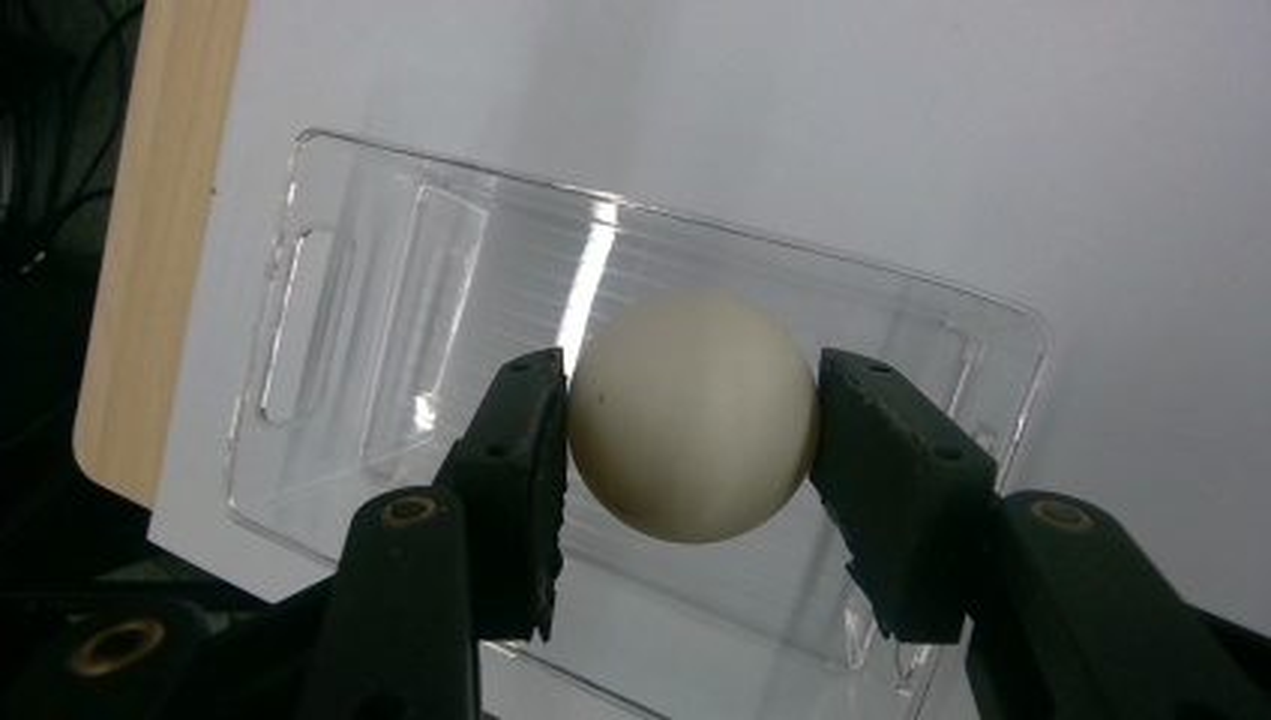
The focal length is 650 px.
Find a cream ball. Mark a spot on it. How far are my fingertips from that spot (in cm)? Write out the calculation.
Where the fingertips would meet: pixel (694, 397), depth ≈ 11.2 cm
Cream ball: pixel (690, 415), depth ≈ 9.2 cm
Ahead = object depth − fingertip depth = 9.2 − 11.2 = -2.0 cm
Right of the fingertips ≈ -0.2 cm
Down from the fingertips ≈ 0.1 cm
Total distance = √(ahead² + right² + down²) = √((-2.0)² + (-0.2)² + 0.1²) = 2.0 cm
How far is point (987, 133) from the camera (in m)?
0.239
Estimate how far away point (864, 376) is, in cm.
9.3
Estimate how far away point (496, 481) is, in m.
0.072
